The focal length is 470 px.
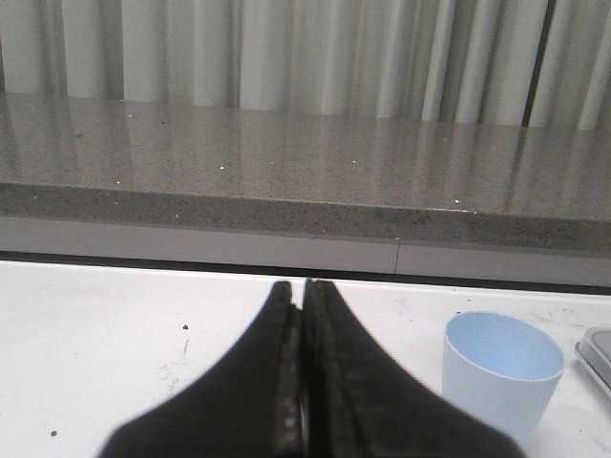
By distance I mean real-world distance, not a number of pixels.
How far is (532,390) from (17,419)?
34.6 cm

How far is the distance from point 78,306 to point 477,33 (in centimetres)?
98.9

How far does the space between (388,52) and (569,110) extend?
465 millimetres

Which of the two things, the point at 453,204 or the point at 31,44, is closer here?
the point at 453,204

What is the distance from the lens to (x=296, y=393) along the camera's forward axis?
0.249 feet

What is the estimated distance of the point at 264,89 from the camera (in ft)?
3.744

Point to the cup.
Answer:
[501,368]

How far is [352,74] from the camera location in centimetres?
114.0

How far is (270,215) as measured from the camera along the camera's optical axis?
20.93 inches

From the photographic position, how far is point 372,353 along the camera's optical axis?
0.276 feet

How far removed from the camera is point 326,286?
119mm

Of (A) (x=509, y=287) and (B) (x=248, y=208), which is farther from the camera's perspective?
(A) (x=509, y=287)

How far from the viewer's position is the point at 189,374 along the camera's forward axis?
0.387 m

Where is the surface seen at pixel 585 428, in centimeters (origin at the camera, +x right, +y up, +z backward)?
(21.2, -16.8, -35.6)

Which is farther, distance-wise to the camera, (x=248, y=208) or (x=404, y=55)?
(x=404, y=55)

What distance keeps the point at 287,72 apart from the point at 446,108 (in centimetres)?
40.1

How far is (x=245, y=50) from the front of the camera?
1.114 m

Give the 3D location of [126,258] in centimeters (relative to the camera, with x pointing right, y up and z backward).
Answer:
(-21.6, -6.0, -56.5)
